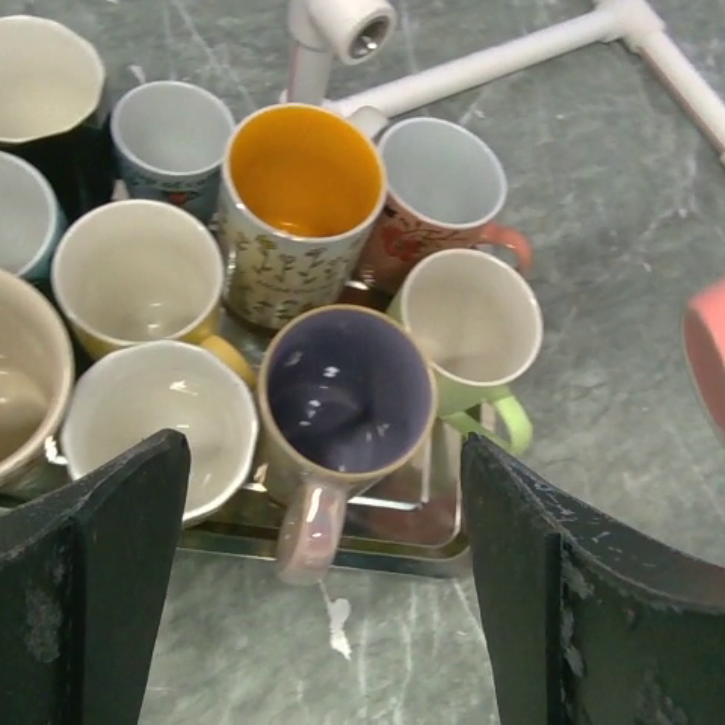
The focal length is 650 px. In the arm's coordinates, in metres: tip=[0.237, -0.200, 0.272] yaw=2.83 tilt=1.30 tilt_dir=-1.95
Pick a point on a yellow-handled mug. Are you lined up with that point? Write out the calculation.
Yellow-handled mug: pixel (136, 272)
Going straight down, the gripper lands at: (230, 565)
Gap right in the image ~ -0.067 m
Gap up in the image ~ 0.137 m
Image right, in the arm's axes = (cos(yaw), sin(yaw)) = (cos(2.83), sin(2.83)) = (-0.952, 0.307)
Image up, in the arm's axes = (-sin(yaw), cos(yaw)) = (-0.307, -0.952)
Move = gap right * image right + gap up * image up = -0.067 * (-0.952, 0.307) + 0.137 * (-0.307, -0.952) = (0.022, -0.151) m
Goal = tip + move = (0.237, -0.200) + (0.022, -0.151) = (0.259, -0.351) m
Distance to move = sqrt(0.022**2 + (-0.151)**2) = 0.153 m
Lined up (within 0.02 m)? 0.153 >= 0.02, so no
